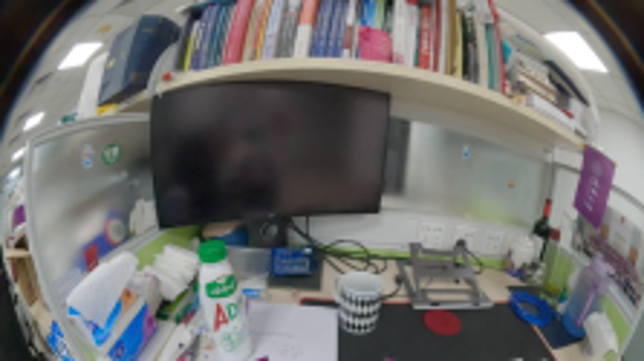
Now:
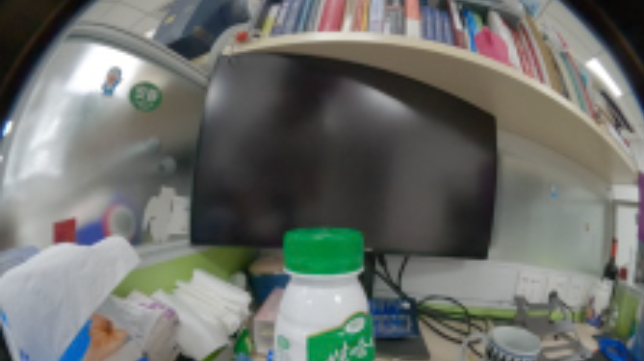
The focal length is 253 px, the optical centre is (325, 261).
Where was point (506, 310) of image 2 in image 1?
[410, 252]
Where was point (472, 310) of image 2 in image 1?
[374, 251]
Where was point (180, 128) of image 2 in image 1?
[138, 156]
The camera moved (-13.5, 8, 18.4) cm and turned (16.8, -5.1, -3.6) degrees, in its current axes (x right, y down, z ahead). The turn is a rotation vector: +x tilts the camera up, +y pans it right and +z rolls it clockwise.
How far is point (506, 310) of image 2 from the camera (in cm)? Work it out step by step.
In image 1: (410, 252)
Lens distortion: too large to triangulate
Estimated depth ≈ 49.3 cm
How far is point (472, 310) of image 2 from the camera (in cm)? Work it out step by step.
In image 1: (374, 251)
Lens distortion: too large to triangulate
Estimated depth ≈ 50.8 cm
